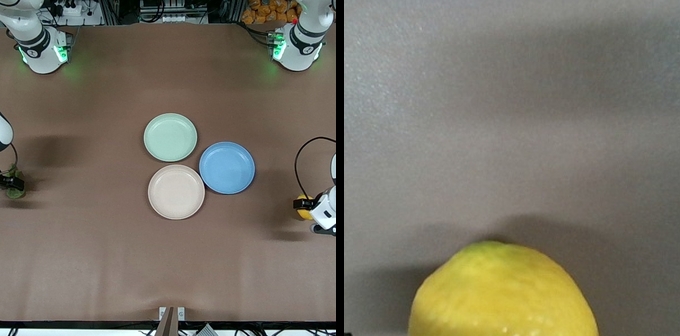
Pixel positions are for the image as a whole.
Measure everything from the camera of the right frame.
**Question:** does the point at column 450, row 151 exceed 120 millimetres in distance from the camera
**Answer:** yes

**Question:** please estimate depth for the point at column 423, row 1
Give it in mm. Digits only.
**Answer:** 157

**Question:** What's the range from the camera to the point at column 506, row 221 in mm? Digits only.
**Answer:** 173

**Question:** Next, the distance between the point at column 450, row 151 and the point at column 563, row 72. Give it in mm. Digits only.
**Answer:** 51

